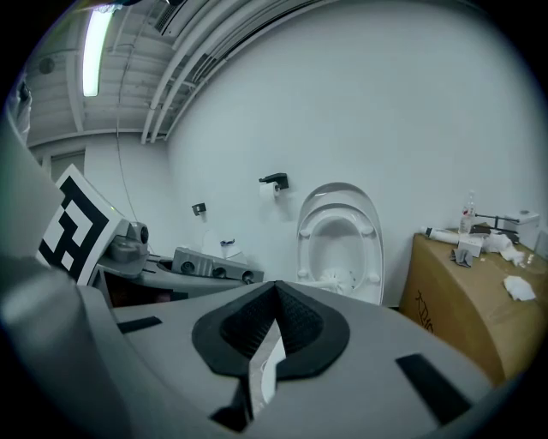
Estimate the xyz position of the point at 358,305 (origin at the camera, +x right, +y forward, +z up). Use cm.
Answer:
(4.9, 6.1, -5.2)

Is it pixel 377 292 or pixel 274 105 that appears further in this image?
pixel 274 105

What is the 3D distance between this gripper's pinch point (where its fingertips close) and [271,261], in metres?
1.05

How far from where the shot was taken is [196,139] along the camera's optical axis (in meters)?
1.33

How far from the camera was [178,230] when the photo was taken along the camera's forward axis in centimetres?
213.6

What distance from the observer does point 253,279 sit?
12.9 cm

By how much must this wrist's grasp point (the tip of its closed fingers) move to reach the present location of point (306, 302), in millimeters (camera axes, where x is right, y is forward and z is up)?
(26, -37, 2)

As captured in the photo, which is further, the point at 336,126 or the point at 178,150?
the point at 178,150

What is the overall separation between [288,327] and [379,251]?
0.49m

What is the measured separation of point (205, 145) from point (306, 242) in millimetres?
1509

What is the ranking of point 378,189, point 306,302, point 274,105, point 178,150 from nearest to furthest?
point 306,302 < point 378,189 < point 274,105 < point 178,150

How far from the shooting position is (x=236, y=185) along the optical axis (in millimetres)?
1128

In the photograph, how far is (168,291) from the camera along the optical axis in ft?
0.23

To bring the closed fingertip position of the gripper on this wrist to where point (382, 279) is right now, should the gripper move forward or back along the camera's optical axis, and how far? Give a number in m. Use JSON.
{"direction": "forward", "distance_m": 0.276}

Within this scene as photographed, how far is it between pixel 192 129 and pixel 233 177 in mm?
1108

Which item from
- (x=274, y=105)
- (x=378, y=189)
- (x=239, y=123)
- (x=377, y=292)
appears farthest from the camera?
(x=239, y=123)

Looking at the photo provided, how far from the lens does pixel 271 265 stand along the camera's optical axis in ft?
3.68

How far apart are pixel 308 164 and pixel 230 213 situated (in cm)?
87.6

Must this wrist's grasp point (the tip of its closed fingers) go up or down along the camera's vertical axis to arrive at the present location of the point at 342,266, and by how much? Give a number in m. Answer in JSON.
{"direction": "down", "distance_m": 0.164}

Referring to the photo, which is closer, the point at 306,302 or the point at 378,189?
the point at 306,302

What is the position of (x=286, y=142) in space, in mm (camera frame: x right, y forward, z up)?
(73, 801, 510)

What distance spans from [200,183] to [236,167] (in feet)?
2.27

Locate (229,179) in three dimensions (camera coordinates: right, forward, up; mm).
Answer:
(-443, 1164, 367)

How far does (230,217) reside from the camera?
1.27 meters

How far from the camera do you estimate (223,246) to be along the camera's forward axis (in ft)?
3.50

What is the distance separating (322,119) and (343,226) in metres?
0.64

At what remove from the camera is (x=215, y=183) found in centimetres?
128.6
